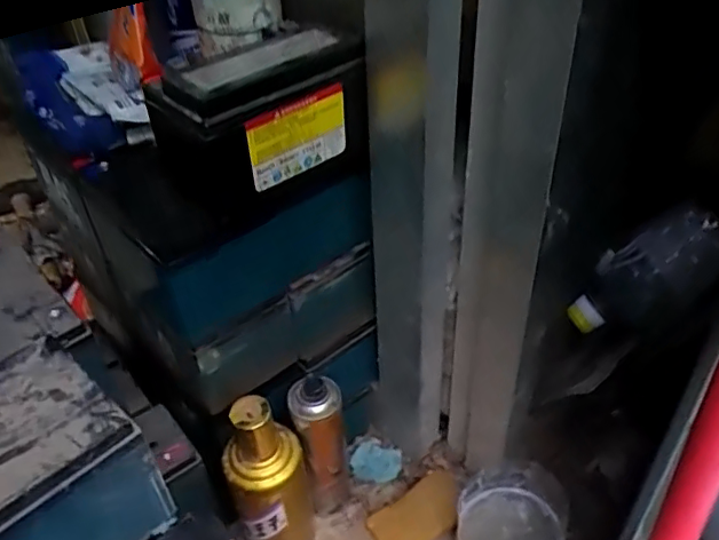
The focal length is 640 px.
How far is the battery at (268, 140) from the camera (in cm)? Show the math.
Opposite edges: (156, 140), (365, 83)
Real size ≈ 16.8 cm
Size in the image = sqrt((365 - 156)^2 + (140 - 83)^2) = 217 px
Distance = focal length * real size / size in the image = 640 * 16.8 / 217 = 49.5 cm
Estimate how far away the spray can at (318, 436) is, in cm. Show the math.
Opposite edges: (307, 375), (342, 504)
Real size ≈ 13.6 cm
Size in the image = sqrt((342 - 307)^2 + (504 - 375)^2) = 134 px
Distance = focal length * real size / size in the image = 640 * 13.6 / 134 = 65.0 cm
